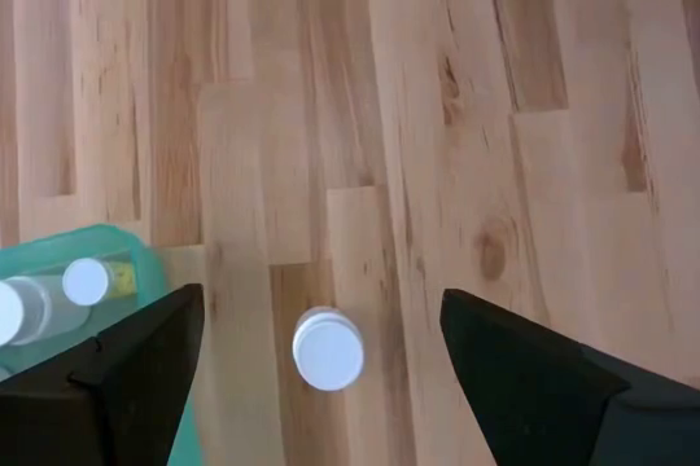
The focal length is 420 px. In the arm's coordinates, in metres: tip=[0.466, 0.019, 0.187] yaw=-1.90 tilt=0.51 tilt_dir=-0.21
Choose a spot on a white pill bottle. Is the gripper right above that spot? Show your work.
White pill bottle: at (328, 350)
Spot straight below the gripper: (324, 305)
Error right in the picture ~ 0.000 m
Error up in the picture ~ -0.023 m
Picture right, in the arm's axes = (cos(yaw), sin(yaw)) = (cos(-1.90), sin(-1.90)) = (-0.323, -0.946)
Picture up, in the arm's axes = (-sin(yaw), cos(yaw)) = (0.946, -0.323)
Move = error right * picture right + error up * picture up = 0.000 * (-0.323, -0.946) + (-0.023) * (0.946, -0.323) = (-0.022, 0.007) m
Goal = tip + move = (0.466, 0.019) + (-0.022, 0.007) = (0.444, 0.026) m
Length of the move = sqrt((-0.022)**2 + 0.007**2) = 0.023 m
Lined up (within 0.02 m)? 0.023 >= 0.02, so no
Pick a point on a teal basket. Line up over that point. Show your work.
Teal basket: at (29, 266)
Spot straight below the gripper: (324, 305)
Error right in the picture ~ -0.171 m
Error up in the picture ~ 0.023 m
Picture right, in the arm's axes = (cos(yaw), sin(yaw)) = (cos(-1.90), sin(-1.90)) = (-0.323, -0.946)
Picture up, in the arm's axes = (-sin(yaw), cos(yaw)) = (0.946, -0.323)
Move = error right * picture right + error up * picture up = -0.171 * (-0.323, -0.946) + 0.023 * (0.946, -0.323) = (0.077, 0.154) m
Goal = tip + move = (0.466, 0.019) + (0.077, 0.154) = (0.543, 0.173) m
Length of the move = sqrt(0.077**2 + 0.154**2) = 0.172 m
Lined up to begin with (within 0.02 m)? 0.172 >= 0.02, so no
